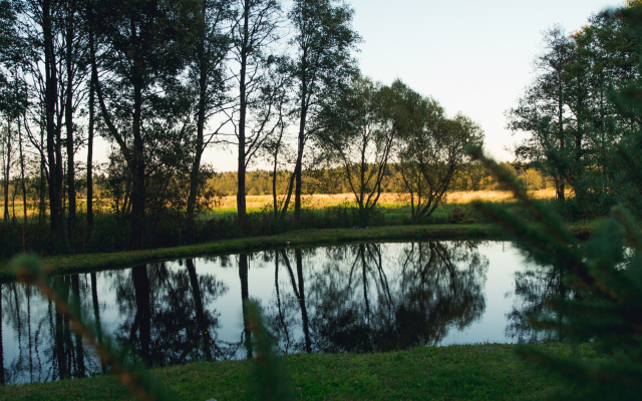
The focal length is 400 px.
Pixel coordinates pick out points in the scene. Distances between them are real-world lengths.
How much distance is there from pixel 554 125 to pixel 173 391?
9.49 feet

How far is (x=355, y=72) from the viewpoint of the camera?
23.3m

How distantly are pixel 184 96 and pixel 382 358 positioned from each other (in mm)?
14989

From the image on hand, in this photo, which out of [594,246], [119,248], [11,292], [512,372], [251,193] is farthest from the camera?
[251,193]

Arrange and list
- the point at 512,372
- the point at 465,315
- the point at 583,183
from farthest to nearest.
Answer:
the point at 465,315
the point at 512,372
the point at 583,183

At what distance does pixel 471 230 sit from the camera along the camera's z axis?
80.9 ft

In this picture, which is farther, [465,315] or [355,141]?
[355,141]

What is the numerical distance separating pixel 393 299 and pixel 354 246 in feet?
34.6

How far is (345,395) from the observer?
476 cm

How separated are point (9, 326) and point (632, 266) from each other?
10.6 meters

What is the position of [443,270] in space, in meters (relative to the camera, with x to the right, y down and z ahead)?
(4.39, 2.49, 14.20)

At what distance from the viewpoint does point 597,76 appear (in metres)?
19.8

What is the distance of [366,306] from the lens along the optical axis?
10109 mm

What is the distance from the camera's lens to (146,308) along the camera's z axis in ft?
32.4

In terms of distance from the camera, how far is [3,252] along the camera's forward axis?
14.2m

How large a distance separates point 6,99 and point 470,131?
27904mm

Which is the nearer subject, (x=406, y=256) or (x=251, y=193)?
(x=406, y=256)

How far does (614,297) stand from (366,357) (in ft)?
18.8

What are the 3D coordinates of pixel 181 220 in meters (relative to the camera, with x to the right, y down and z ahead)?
(-6.31, 0.88, 17.92)

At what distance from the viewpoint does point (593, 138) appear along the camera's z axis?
2.27 m

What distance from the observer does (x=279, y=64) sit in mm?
21953

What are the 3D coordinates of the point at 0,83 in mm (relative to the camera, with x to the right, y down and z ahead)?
(-11493, -4191, 14258)

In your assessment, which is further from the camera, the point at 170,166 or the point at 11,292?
the point at 170,166
